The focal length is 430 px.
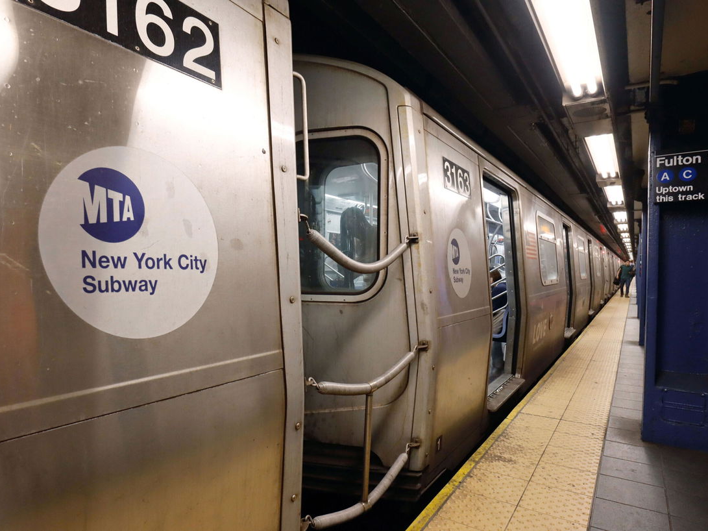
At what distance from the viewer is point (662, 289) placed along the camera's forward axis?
3.44m

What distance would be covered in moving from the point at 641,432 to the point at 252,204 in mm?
3690

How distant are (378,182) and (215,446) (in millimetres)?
1774

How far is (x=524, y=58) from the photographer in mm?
3538

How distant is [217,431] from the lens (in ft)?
4.16

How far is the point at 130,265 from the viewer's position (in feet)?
3.47

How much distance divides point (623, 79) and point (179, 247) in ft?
12.7

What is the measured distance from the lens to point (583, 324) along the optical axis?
403 inches

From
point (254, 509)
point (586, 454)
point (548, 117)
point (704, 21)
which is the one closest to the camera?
point (254, 509)

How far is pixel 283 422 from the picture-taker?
1496 mm

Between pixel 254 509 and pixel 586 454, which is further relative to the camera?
pixel 586 454

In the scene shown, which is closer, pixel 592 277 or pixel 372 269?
pixel 372 269

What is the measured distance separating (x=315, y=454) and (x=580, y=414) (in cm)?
259

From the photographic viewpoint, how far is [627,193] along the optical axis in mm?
8376

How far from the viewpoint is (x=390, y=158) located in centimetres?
255

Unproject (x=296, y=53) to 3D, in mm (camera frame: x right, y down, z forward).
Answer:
(-380, -1405, 2867)

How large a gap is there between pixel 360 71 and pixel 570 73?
1995 mm

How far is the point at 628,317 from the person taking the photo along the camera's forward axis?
11949 millimetres

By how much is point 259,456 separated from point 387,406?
126 cm

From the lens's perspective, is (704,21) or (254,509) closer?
(254,509)

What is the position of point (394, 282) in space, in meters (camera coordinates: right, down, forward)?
(0.23, 0.10, 2.52)

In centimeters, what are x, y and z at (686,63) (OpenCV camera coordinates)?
(223, -135, 298)

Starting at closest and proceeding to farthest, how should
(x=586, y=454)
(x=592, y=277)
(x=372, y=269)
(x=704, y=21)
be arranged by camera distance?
1. (x=372, y=269)
2. (x=704, y=21)
3. (x=586, y=454)
4. (x=592, y=277)
